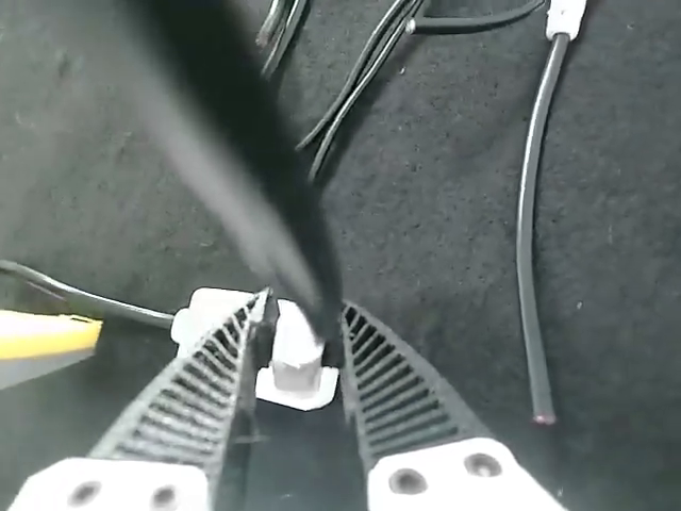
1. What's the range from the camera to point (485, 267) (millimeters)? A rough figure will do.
around 144 millimetres
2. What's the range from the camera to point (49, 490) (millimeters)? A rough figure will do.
around 72 millimetres
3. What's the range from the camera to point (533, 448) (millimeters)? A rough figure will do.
around 128 millimetres
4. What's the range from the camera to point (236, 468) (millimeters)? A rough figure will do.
around 87 millimetres
